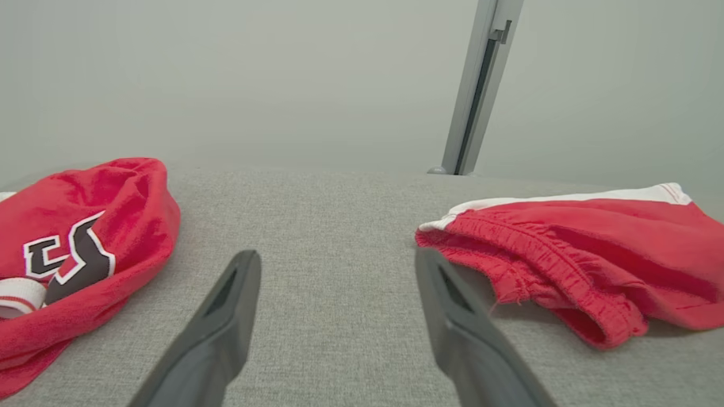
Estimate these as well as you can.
the spot at (119,147) observed depth - 0.726m
deeper of the spot at (168,221) and the spot at (189,107) - The spot at (189,107)
less depth (the spot at (718,368) vs the spot at (36,384)) - The spot at (36,384)
